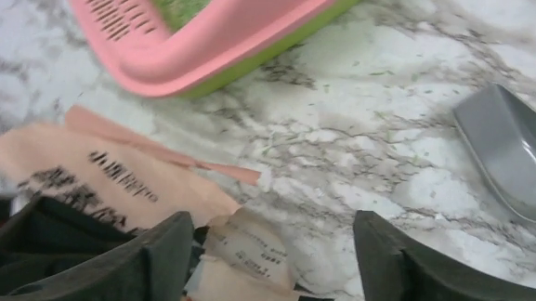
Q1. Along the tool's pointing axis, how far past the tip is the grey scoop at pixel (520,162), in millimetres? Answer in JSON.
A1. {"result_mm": 150}

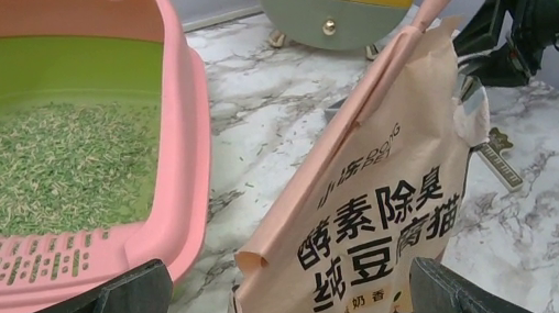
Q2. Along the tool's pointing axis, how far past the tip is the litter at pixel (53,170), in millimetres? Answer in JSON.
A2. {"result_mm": 240}

